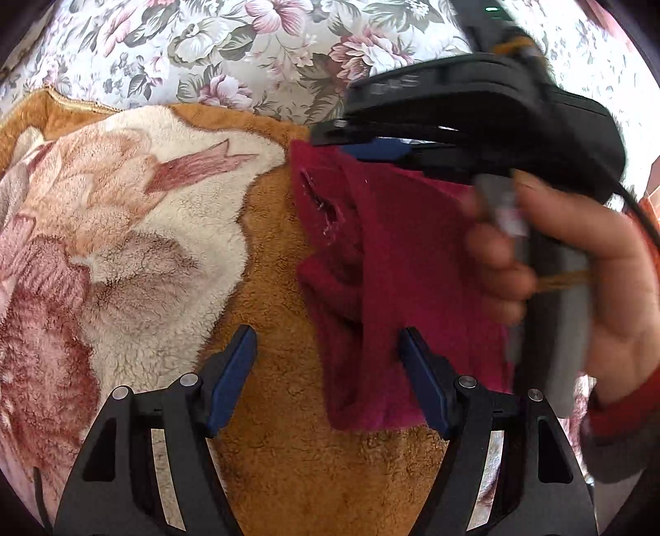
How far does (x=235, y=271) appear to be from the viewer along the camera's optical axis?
0.444 feet

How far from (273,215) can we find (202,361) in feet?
0.33

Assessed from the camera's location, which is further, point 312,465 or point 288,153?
point 288,153

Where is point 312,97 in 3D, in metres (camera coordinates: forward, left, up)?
(0.211, 0.014, 0.171)

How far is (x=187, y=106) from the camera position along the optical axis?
0.592 feet

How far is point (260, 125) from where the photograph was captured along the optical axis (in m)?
0.21

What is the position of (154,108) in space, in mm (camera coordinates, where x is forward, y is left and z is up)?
(163, 165, 155)

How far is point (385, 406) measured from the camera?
0.10 m

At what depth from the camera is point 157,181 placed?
0.471 feet

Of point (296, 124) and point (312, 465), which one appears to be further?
point (296, 124)

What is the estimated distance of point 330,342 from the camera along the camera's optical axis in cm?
12.6

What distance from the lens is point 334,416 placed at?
0.363 feet

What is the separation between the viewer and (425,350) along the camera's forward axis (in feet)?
0.30

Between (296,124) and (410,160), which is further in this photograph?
(296,124)

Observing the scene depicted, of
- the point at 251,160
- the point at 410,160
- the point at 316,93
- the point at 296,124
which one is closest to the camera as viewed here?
the point at 410,160

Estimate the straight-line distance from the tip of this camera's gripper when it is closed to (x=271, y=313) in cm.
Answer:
3.1

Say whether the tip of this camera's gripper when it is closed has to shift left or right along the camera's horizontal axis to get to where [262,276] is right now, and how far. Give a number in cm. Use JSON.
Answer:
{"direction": "left", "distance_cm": 3.6}

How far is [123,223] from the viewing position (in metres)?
0.12

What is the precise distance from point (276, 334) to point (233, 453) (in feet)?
0.22

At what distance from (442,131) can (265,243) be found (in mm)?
114

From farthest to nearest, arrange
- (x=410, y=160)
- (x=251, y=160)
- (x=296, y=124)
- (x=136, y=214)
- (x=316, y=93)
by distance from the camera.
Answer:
1. (x=296, y=124)
2. (x=316, y=93)
3. (x=251, y=160)
4. (x=136, y=214)
5. (x=410, y=160)

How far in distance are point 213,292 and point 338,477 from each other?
0.387ft

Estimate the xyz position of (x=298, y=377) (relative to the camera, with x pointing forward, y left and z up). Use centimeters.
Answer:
(11.9, 1.4, -5.4)

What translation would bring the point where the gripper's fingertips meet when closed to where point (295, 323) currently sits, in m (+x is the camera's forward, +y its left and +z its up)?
(0.002, 0.017, 0.007)

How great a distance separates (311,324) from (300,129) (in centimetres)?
19.4

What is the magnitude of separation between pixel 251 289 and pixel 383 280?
0.229 ft

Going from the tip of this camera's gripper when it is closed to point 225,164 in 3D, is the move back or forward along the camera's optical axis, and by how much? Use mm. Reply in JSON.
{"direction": "forward", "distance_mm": 44}
